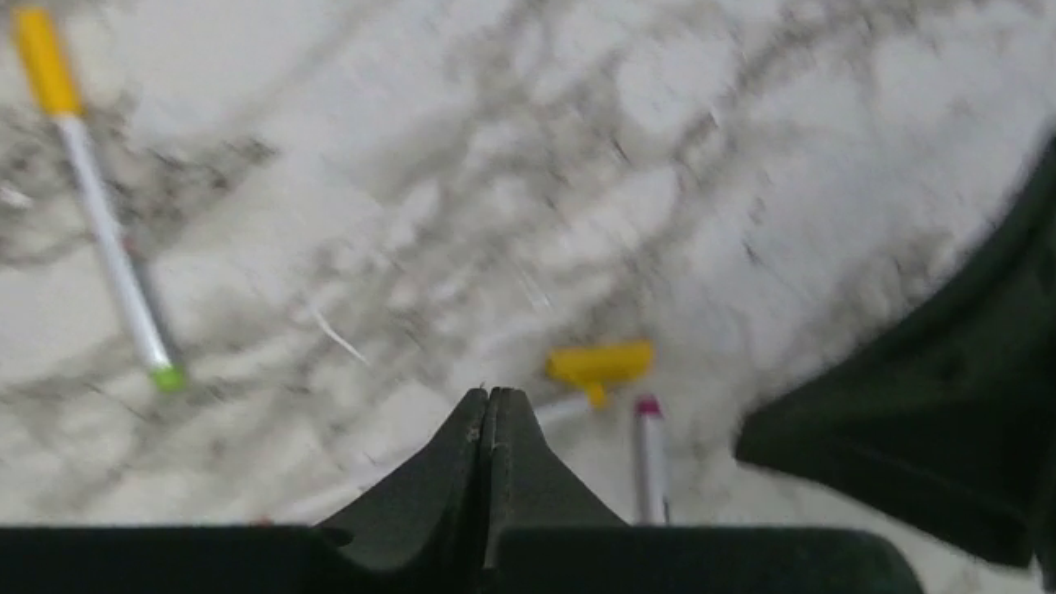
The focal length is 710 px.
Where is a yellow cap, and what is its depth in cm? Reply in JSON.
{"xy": [36, 33], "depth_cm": 24.6}
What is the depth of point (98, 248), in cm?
24.9
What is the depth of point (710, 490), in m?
0.288
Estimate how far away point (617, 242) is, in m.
0.297
